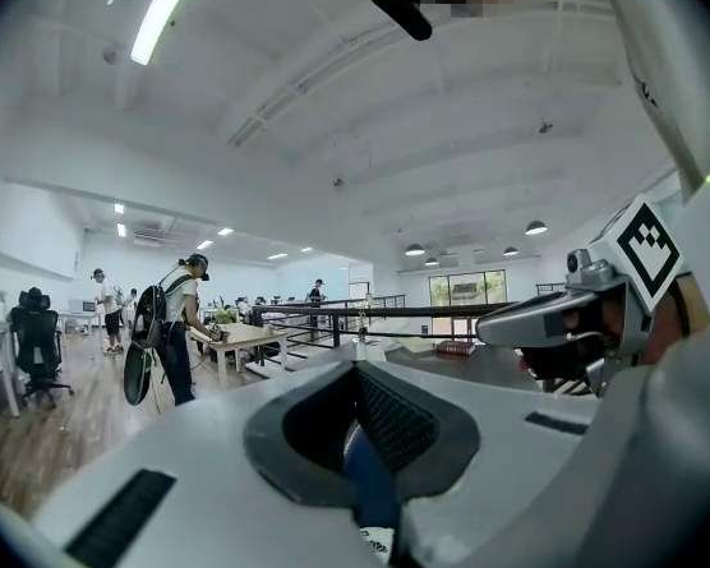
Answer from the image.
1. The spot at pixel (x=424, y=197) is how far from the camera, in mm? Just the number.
4475
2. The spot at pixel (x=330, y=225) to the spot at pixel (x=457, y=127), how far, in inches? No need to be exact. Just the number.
129
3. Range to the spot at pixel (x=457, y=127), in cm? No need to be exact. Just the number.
237
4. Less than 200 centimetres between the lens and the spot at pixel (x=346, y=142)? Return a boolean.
false
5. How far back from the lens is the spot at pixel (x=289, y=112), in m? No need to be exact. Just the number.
1.99
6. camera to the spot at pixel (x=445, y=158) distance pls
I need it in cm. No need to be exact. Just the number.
317
